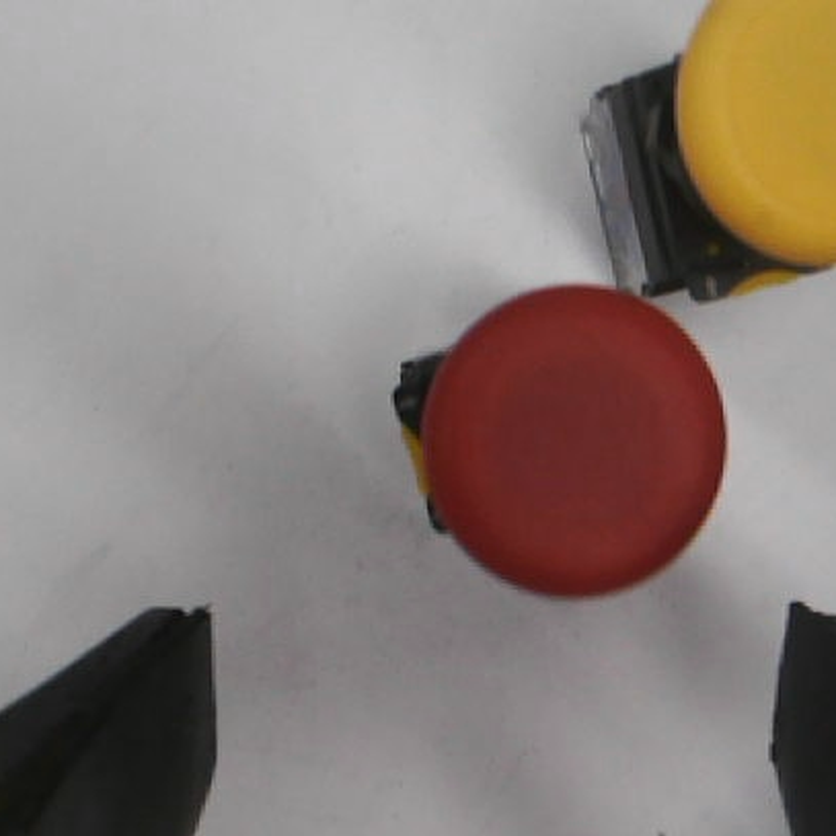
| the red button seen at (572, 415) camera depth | 12.4 cm |
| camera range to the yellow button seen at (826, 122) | 12.4 cm |
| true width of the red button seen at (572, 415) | 3.8 cm |
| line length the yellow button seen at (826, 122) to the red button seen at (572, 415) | 4.8 cm |
